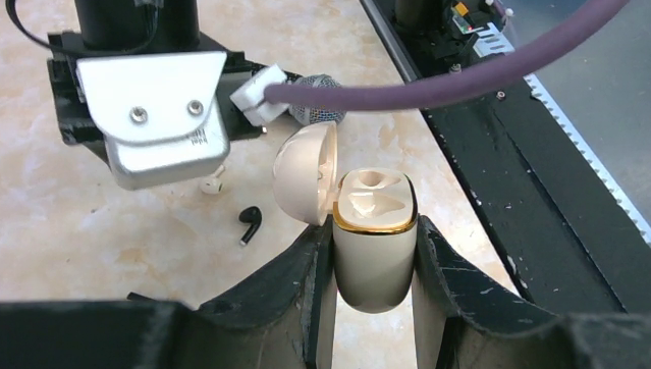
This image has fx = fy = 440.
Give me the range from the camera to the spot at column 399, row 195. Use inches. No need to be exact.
4 in

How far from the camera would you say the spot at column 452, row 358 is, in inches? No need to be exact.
2 in

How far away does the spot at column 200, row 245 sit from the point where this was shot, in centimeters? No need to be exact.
37 cm

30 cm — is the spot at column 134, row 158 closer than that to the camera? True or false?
True

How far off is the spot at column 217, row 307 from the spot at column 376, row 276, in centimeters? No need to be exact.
5 cm

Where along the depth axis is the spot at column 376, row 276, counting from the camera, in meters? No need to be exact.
0.11 m

